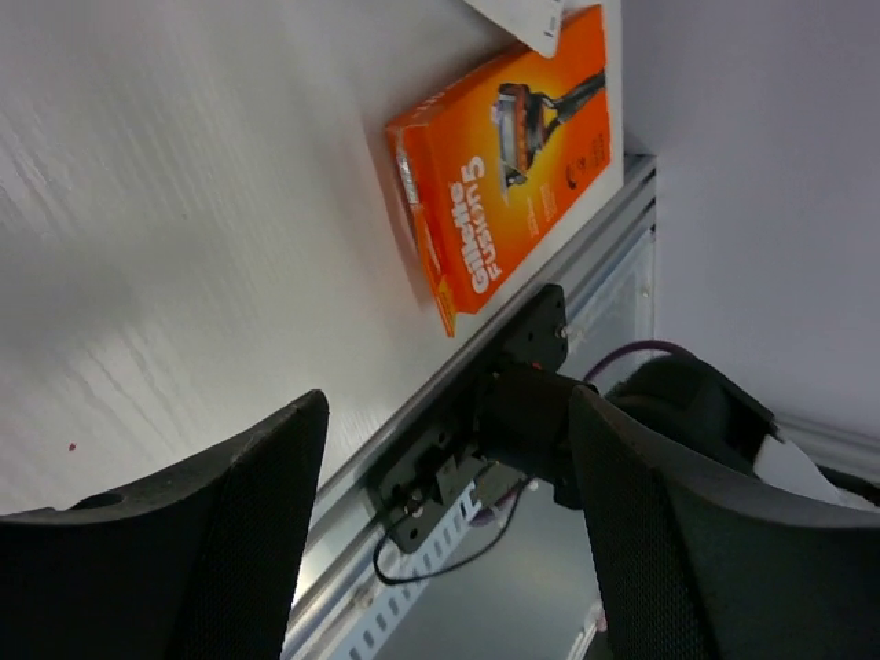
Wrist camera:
### how far sideways is the box at pixel 499,151 from the tool tip
I need it in inches. Format: JSON Use signs: + is right.
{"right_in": 1.1}

### The box at pixel 499,151 — how far ahead of the fingertips along the approach axis? I need it in inches. Format: JSON
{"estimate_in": 6.1}

